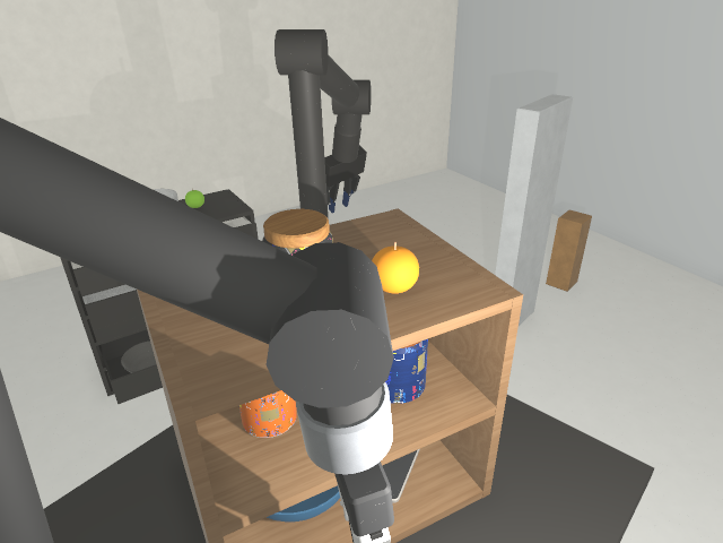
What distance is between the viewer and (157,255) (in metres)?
0.306

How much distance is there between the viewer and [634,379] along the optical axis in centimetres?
226.4

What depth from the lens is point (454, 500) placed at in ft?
2.705

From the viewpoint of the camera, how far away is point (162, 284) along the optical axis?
1.032 feet

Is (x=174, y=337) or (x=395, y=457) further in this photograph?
(x=395, y=457)

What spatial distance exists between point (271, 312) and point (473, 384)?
52.6 cm

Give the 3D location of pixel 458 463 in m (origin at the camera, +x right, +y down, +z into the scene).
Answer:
(0.160, 0.317, 0.885)

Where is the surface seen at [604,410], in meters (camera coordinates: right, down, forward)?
(0.963, 0.548, 2.116)

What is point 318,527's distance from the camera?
788mm

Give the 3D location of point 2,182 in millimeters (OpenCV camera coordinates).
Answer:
(-190, -47, 283)

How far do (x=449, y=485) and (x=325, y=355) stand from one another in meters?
0.616

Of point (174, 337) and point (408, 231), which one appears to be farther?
point (408, 231)

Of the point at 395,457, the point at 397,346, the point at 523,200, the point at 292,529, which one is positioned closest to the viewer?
the point at 397,346

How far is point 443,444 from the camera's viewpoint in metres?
0.919

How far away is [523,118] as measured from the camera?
6.611ft

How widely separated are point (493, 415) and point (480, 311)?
199 millimetres

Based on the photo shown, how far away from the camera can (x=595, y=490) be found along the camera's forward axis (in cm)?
85.5

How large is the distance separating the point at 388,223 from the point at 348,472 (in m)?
0.500

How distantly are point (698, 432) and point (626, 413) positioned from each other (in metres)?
0.249

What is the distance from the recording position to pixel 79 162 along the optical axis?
12.04 inches

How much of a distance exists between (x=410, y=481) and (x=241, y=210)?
62.60 inches

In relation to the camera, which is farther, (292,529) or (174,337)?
(292,529)

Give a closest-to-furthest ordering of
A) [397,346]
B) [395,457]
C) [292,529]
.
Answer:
[397,346], [395,457], [292,529]
